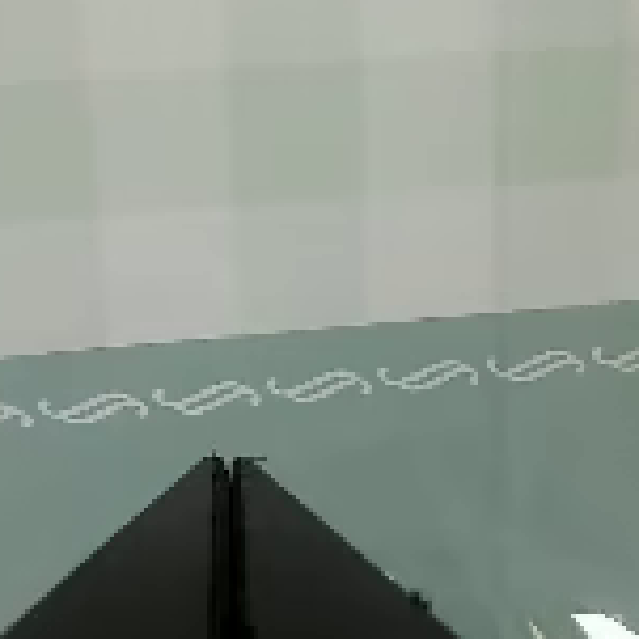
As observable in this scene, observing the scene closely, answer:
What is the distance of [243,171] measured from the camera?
298 millimetres

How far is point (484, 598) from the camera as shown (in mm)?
344

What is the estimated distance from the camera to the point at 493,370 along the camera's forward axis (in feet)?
1.07

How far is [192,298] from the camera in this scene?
11.95 inches

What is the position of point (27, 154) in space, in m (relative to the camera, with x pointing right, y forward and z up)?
(-0.083, 0.286, 0.047)

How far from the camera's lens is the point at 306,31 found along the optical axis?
293 millimetres

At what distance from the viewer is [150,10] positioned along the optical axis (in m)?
0.28

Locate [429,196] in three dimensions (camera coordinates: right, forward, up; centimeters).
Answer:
(3.3, 31.0, 3.7)

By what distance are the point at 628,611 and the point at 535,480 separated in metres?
0.06

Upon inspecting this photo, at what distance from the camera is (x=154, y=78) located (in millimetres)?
288

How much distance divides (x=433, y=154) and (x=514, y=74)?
0.108 feet

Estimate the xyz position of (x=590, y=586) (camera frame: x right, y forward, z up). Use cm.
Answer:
(9.1, 35.0, -9.0)

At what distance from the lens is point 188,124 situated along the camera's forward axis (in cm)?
29.2

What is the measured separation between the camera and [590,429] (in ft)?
1.10

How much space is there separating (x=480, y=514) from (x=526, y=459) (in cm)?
2.4

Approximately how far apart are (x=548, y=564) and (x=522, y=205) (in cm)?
12.2

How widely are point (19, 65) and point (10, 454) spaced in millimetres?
116

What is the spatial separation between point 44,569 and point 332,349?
0.11 m
